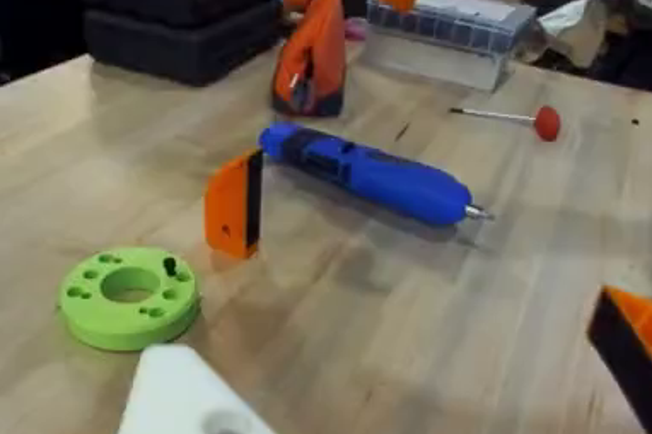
Judging from the image, the blue screwdriver is about 0.222 m long.
Width-wise, the lime green disc located at 130,298 comes in at 0.087 m.
